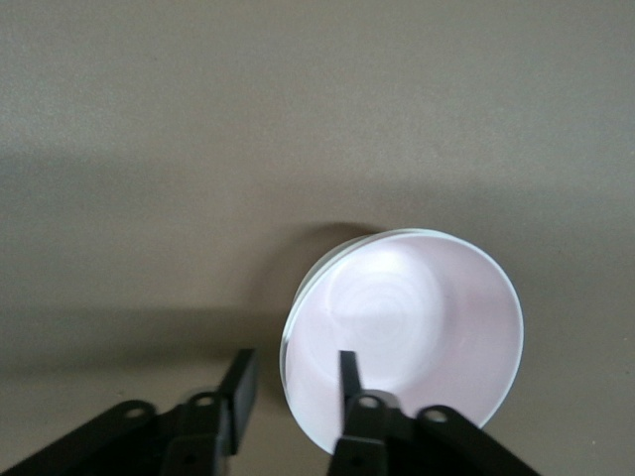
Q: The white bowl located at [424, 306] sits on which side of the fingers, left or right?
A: To line up with the white bowl located at [424, 306], the gripper must shift right.
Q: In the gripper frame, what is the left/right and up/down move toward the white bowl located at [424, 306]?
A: Aligning the claw with the white bowl located at [424, 306] in gripper coordinates takes 7.0 cm to the right and 2.0 cm up.
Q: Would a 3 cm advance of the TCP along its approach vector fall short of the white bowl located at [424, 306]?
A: Yes.
